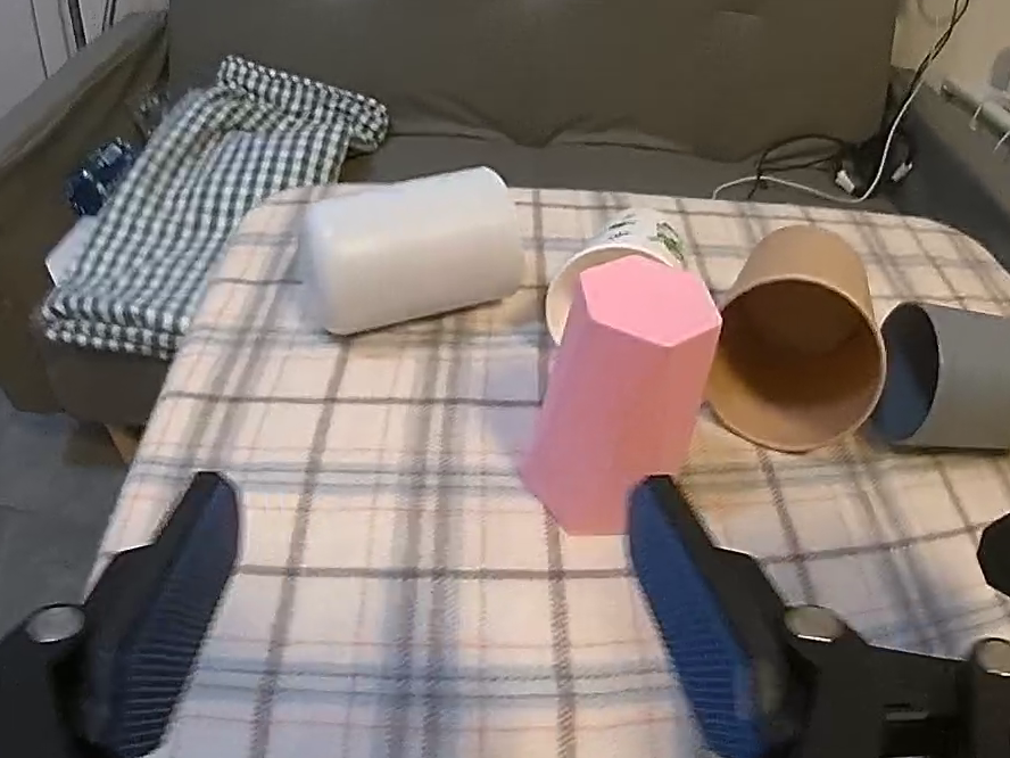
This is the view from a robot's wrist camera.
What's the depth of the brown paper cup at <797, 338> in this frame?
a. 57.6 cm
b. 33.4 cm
b. 33.4 cm
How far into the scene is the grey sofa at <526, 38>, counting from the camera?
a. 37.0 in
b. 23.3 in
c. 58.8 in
a. 37.0 in
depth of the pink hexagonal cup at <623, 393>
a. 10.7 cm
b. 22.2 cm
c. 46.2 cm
b. 22.2 cm
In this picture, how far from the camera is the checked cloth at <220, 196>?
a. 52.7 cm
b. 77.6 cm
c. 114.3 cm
b. 77.6 cm
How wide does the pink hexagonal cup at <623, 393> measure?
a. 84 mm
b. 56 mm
b. 56 mm
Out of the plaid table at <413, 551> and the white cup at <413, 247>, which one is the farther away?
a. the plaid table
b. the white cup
b. the white cup
